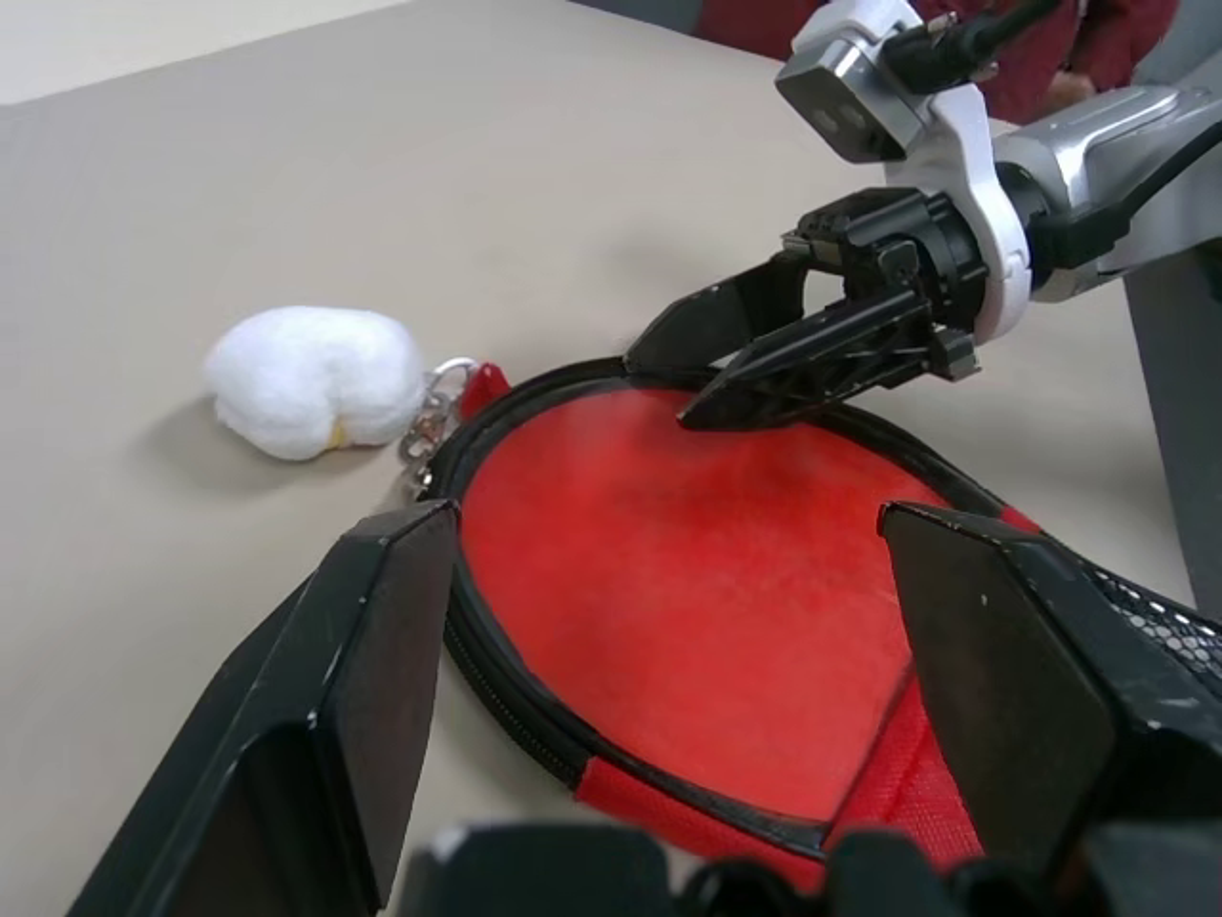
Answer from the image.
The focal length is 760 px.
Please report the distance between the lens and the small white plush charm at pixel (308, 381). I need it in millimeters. ~217 mm
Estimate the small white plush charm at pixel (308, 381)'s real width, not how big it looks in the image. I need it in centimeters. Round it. ~6 cm
